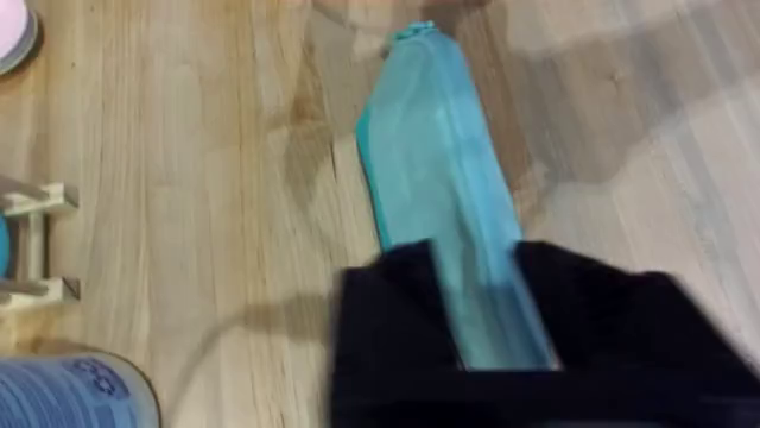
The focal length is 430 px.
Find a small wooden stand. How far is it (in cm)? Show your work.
Location: (30, 201)
Opposite edges: (39, 187), (39, 307)
Apparent span = 307 - 187 = 120 px
Actual span ~ 8.0 cm
Depth = focal length * actual span / apparent span = 430 * 8.0 / 120 = 28.7 cm
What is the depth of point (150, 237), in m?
0.302
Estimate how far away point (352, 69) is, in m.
0.328
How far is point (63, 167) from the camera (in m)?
0.321
